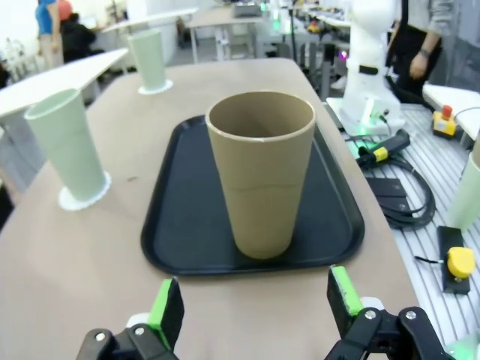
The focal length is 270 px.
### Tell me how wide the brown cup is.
Around 7.4 cm, I'd say.

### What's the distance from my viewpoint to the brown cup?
19.5 cm from the camera.

